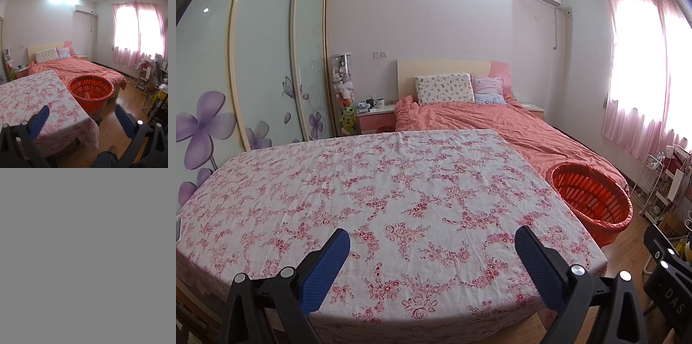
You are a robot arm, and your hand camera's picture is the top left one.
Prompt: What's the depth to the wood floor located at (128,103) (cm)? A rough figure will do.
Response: About 130 cm.

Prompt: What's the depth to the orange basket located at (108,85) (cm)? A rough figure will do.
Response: About 50 cm.

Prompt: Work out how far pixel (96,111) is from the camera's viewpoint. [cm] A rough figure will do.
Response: About 42 cm.

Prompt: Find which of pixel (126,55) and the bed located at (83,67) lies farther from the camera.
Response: Pixel (126,55).

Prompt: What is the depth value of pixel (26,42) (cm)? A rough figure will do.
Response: About 163 cm.

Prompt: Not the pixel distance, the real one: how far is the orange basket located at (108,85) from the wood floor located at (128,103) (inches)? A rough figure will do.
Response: About 44 in.

